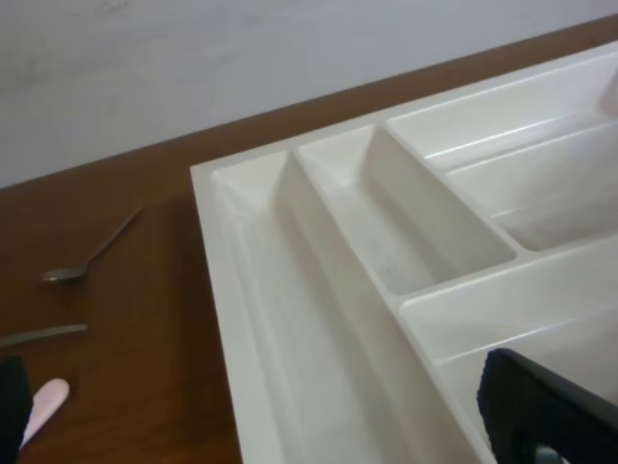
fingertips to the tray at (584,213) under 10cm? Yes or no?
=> no
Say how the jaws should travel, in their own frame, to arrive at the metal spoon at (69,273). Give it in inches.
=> left: 6.6in / down: 6.5in / forward: 11.1in
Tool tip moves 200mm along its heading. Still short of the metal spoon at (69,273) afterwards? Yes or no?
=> yes
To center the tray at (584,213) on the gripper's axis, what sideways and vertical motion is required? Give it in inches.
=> right: 9.5in / down: 3.4in
